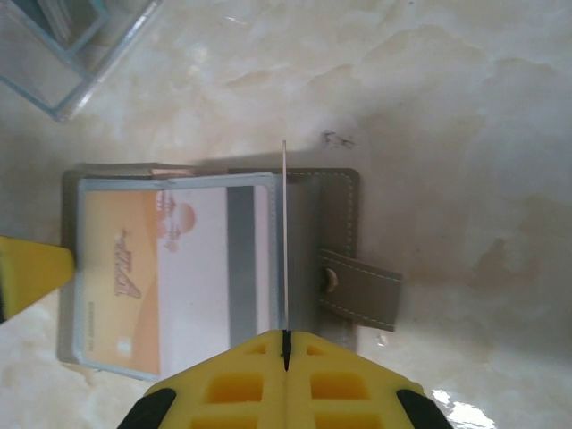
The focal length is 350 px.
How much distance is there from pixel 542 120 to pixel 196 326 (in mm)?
155

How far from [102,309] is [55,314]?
5.2cm

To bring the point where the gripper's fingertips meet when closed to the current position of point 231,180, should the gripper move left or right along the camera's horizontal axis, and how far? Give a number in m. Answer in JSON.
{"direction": "left", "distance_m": 0.023}

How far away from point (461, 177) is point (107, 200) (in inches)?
6.26

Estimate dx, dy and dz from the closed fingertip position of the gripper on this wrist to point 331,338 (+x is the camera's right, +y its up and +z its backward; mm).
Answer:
(18, -14, -52)

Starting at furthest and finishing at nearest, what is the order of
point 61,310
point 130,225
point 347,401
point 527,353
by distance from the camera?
1. point 61,310
2. point 130,225
3. point 527,353
4. point 347,401

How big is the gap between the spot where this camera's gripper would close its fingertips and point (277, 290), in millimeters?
43

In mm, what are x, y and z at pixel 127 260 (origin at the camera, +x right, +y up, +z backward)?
(-76, -20, -168)

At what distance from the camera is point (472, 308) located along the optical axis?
0.418 ft

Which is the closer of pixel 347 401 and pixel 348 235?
pixel 347 401

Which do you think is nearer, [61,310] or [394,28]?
[394,28]

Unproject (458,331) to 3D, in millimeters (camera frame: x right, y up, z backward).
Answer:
(64, -42, -129)

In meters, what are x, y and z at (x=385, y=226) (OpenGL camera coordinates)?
(0.039, -0.003, -0.138)

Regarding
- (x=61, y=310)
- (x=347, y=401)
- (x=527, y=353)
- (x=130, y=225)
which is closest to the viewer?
(x=347, y=401)

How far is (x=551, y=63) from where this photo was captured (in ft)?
0.39

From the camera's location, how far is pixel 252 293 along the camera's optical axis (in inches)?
5.50

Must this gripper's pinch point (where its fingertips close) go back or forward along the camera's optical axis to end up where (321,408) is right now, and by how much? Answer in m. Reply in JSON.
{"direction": "back", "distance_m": 0.035}

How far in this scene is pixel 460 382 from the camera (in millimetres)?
129

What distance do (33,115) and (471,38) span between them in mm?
235

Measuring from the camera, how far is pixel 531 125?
12.1 cm

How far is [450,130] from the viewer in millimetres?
130

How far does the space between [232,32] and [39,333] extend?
0.20 meters

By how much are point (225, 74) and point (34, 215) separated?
0.15m

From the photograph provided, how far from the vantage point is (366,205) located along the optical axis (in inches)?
5.54

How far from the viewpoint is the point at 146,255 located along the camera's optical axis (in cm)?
16.4

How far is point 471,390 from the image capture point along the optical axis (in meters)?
0.13

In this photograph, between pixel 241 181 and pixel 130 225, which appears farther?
pixel 130 225
